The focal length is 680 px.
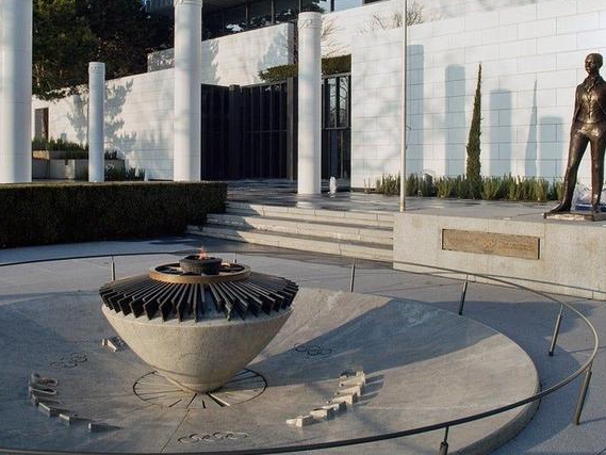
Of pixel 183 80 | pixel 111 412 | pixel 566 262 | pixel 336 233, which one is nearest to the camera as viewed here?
pixel 111 412

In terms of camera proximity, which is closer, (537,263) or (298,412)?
(298,412)

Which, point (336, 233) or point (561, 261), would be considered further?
point (336, 233)

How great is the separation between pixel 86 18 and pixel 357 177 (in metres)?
27.7

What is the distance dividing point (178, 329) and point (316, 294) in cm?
348

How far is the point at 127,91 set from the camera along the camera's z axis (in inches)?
1521

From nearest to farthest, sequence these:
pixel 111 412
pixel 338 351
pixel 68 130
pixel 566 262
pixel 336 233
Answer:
1. pixel 111 412
2. pixel 338 351
3. pixel 566 262
4. pixel 336 233
5. pixel 68 130

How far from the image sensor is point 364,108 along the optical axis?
25.6 m

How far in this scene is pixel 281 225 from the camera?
55.2ft

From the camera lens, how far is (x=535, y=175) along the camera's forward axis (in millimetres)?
20880

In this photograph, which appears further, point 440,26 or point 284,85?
point 284,85

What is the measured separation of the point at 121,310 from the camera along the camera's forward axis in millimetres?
5220

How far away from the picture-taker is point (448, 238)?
11464 mm

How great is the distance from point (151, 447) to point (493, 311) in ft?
18.5

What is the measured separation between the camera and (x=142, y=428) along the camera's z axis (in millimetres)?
4985

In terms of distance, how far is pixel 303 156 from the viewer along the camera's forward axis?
24283mm

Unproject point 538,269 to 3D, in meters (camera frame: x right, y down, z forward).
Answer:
(3.51, 0.59, 10.46)

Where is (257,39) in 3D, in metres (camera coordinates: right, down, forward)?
(-2.72, -11.12, 39.18)

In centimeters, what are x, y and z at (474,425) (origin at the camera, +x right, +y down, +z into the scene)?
(117, 134, 488)

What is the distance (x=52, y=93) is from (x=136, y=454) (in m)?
43.0

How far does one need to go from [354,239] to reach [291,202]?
5.05 m

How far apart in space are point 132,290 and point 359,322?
3.06 m

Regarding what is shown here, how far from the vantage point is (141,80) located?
3741cm
